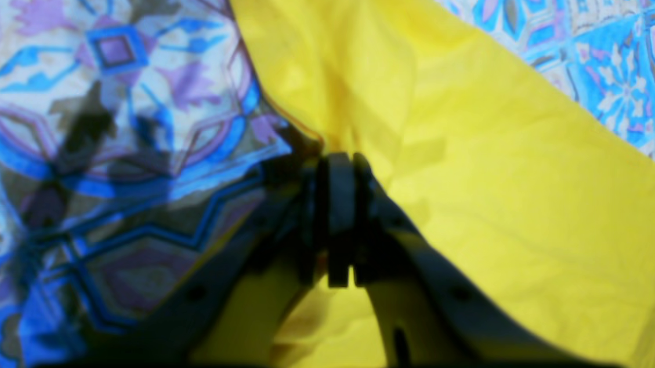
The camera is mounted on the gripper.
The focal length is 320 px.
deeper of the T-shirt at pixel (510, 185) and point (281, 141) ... The T-shirt at pixel (510, 185)
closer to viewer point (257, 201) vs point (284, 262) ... Point (284, 262)
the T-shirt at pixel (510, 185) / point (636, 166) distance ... 12.9 cm
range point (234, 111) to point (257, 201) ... 3.4 cm
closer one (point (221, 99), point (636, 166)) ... Point (221, 99)
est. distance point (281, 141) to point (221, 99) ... 2.5 cm
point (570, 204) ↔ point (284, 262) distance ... 19.3 cm
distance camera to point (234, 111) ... 11.5 cm
